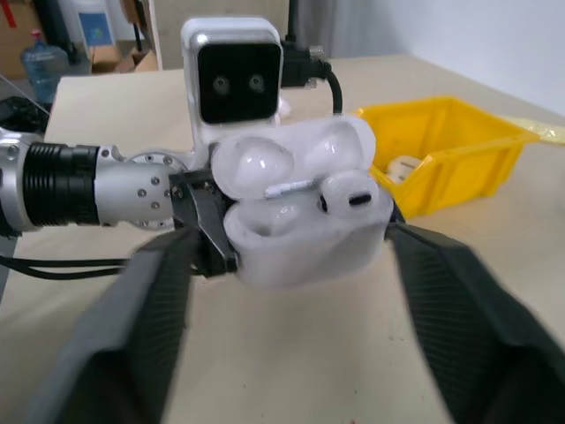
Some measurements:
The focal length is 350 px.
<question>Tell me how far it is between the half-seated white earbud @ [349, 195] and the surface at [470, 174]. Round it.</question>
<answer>I get 30 cm.</answer>
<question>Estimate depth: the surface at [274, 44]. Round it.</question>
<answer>17 cm or so.</answer>
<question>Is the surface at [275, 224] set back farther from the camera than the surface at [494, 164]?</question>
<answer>No.</answer>
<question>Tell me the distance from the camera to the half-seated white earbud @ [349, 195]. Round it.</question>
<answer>The depth is 10 cm.</answer>
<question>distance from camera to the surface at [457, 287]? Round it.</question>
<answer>7 cm.</answer>
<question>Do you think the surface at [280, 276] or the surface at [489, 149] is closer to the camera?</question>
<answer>That would be the surface at [280, 276].</answer>
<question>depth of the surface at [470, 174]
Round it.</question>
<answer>Its depth is about 34 cm.</answer>
